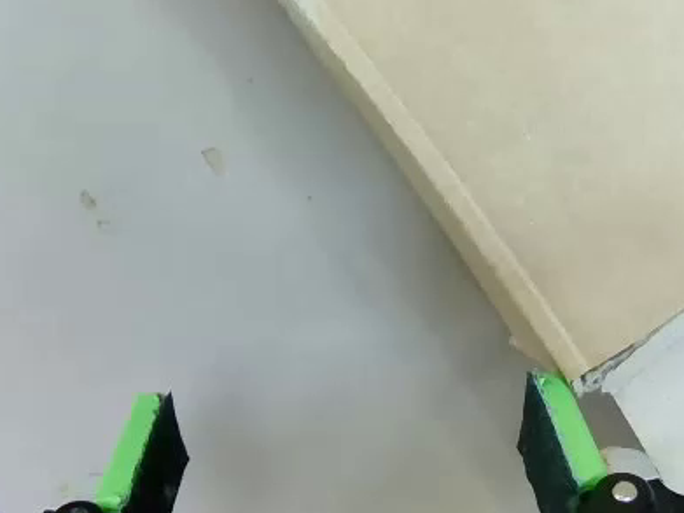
the spot at pixel (x=88, y=466) depth (from camera) - 10 in
distance from the spot at pixel (x=198, y=189) to the spot at pixel (x=307, y=436) - 4 in
estimated depth of the spot at pixel (x=474, y=470) - 9 in
range to the spot at pixel (x=198, y=189) - 10 in
depth at the spot at pixel (x=380, y=228) - 10 in
the spot at pixel (x=20, y=249) depth (from camera) - 10 in
the spot at pixel (x=100, y=274) / the spot at pixel (x=380, y=228) distance - 5 in
